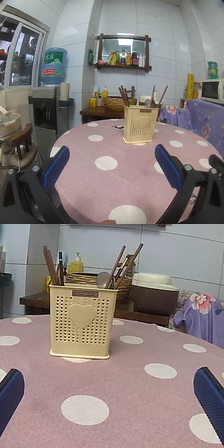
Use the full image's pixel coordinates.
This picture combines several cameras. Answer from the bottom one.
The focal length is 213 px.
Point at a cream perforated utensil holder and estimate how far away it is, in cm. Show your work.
Pixel: (82, 324)
Edges: (50, 319), (111, 323)
Size in the image = √((111 - 50)² + (323 - 319)²) = 61 px
Actual size ≈ 13.0 cm
Distance = focal length · actual size / size in the image = 213 · 13.0 / 61 = 45.4 cm
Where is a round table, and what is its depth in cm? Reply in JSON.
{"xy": [129, 431], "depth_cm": 24.2}
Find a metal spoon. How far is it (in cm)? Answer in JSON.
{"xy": [103, 280], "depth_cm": 49.4}
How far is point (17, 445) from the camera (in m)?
0.191
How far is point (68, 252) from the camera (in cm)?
148.6
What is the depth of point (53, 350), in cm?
45.3
